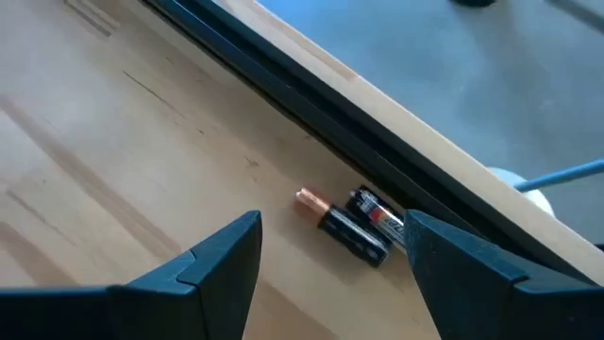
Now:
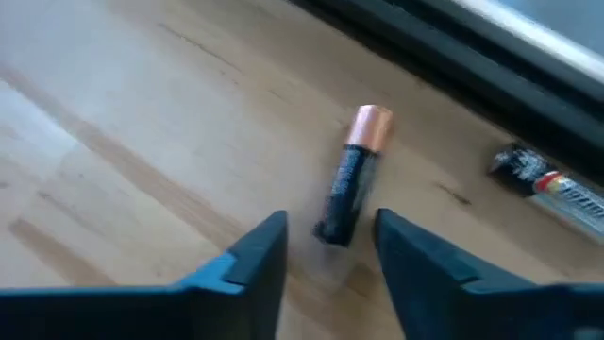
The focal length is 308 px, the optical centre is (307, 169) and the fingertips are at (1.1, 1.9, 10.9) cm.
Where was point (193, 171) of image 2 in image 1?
[136, 187]
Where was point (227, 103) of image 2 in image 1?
[168, 137]
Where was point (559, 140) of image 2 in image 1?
[392, 185]
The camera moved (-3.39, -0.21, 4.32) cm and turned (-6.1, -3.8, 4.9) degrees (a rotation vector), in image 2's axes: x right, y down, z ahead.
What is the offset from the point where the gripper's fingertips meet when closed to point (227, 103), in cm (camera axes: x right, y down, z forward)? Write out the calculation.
Match in image 1: (168, 137)
Lens distortion: small
Without the rotation = (168, 137) rotated by (6.1, 3.8, -4.9) degrees = (187, 116)
Parallax in x = 187 - 227 = -40 px
Pixels from centre = 187 - 307 = -120 px
Depth = (focal length · move right - pixels from centre · move ahead) / parallax = (308 · (-3.39) - (-120) · 4.32) / (-40) = (-1044.12 - (-518.4)) / (-40) = -525.72 / (-40) = 13.1 cm
Right of the camera = (x - centre x) · depth / focal length = (227 - 307) · 13.1 / 308 = -3.4 cm
Down from the camera = (y - centre y) · depth / focal length = (103 - 169) · 13.1 / 308 = -2.8 cm
From the fingertips = (right, down, depth) - fingertips = (-3.4, -2.8, 13.1) - (1.1, 1.9, 10.9) = (-4.5, -4.7, 2.2) cm
Would the fingertips close on that exact spot? no
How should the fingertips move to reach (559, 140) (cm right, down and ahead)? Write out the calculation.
Match in image 1: (392, 185)
Lens distortion: small
Without the rotation = (392, 185) rotated by (6.1, 3.8, -4.9) degrees = (414, 144)
Parallax in x = 414 - 559 = -145 px
Pixels from centre = 414 - 307 = 107 px
Depth = (focal length · move right - pixels from centre · move ahead) / parallax = (308 · (-3.39) - 107 · 4.32) / (-145) = (-1044.12 - 462.24) / (-145) = -1506.36 / (-145) = 10.4 cm
Right of the camera = (x - centre x) · depth / focal length = (559 - 307) · 10.4 / 308 = 8.5 cm
Down from the camera = (y - centre y) · depth / focal length = (140 - 169) · 10.4 / 308 = -1.0 cm
From the fingertips = (right, down, depth) - fingertips = (8.5, -1.0, 10.4) - (1.1, 1.9, 10.9) = (7.4, -2.9, -0.5) cm
Would the fingertips close on that exact spot? no
